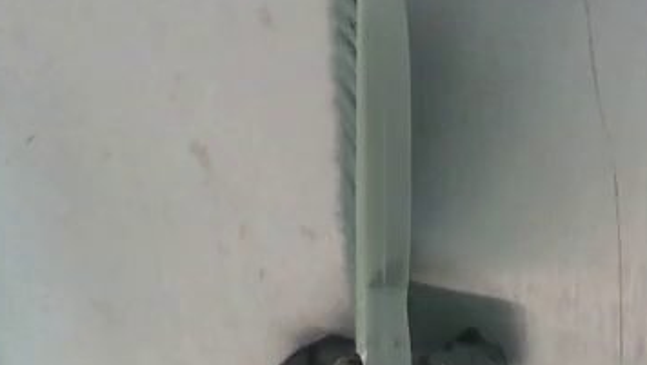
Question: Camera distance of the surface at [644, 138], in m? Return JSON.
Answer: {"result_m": 0.197}

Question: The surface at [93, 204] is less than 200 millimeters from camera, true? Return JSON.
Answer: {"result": false}

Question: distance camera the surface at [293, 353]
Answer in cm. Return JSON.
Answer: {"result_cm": 32.2}

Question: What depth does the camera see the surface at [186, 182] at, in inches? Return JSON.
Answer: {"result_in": 13.0}

